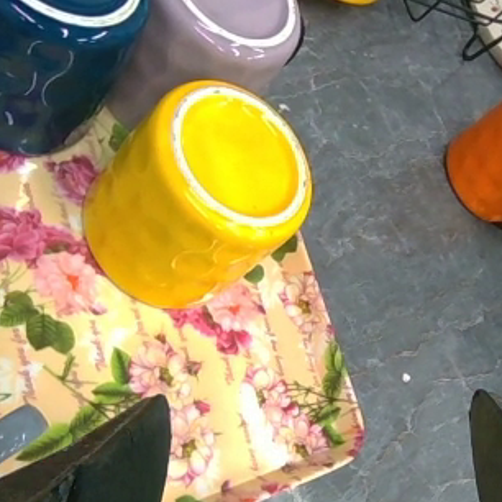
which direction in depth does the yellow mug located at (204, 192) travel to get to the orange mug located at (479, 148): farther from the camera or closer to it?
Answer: Farther
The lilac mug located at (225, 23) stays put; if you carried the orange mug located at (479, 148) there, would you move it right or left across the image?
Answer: Left
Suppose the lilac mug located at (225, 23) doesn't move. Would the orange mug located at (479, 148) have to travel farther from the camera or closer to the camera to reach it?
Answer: Closer
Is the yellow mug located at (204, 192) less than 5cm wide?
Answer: No
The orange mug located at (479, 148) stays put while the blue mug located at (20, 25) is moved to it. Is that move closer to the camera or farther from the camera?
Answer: Farther
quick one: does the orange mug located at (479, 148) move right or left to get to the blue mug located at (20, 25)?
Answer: Left
